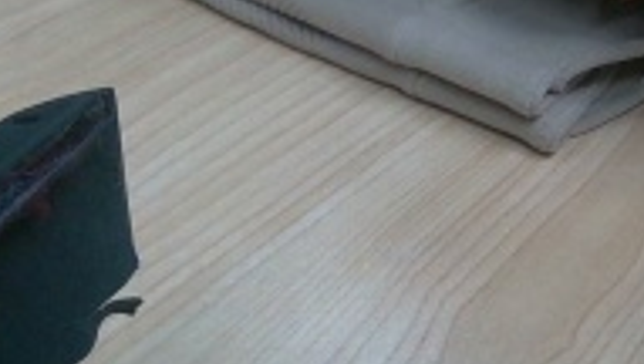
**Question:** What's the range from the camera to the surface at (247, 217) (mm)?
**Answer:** 182 mm from the camera.

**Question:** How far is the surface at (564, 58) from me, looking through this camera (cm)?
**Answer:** The camera is 20.3 cm from the surface at (564, 58).

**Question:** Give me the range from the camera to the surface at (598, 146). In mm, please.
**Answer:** The depth is 200 mm.

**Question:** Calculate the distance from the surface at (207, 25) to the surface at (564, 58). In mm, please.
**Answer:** About 119 mm.

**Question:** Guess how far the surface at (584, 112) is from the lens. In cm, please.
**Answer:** Around 20.7 cm.

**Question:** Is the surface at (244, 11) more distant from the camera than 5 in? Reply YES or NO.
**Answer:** YES

